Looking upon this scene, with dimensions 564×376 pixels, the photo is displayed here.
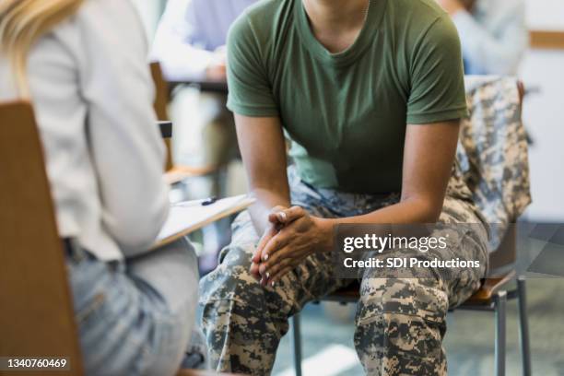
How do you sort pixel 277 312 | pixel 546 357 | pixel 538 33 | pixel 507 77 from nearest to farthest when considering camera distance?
1. pixel 277 312
2. pixel 507 77
3. pixel 546 357
4. pixel 538 33

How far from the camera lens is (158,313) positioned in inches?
69.1

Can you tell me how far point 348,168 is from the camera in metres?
3.02

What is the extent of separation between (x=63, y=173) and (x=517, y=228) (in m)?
1.97

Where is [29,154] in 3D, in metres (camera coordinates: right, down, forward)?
(-0.26, -0.03, 1.52)

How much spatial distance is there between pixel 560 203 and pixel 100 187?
17.0 feet

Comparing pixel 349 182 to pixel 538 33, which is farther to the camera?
pixel 538 33

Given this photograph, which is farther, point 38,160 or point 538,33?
point 538,33

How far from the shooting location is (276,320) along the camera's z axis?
9.03ft

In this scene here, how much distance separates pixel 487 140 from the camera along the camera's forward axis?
3368mm

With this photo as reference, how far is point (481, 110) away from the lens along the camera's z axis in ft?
11.1

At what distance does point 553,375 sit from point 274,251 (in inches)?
59.6

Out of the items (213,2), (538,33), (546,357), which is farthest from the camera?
(538,33)

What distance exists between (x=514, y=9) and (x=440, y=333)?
9.16 ft

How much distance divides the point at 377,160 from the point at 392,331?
562 millimetres

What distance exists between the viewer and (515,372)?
12.9 feet

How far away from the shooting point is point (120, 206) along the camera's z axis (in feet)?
5.54

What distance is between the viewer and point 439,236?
2869 millimetres

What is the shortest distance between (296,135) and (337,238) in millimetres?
378

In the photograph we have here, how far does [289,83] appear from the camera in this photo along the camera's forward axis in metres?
2.97

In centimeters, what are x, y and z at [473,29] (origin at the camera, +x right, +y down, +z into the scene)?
(66, -54, 512)

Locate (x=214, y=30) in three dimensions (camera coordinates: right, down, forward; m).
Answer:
(-0.23, -0.54, 5.16)
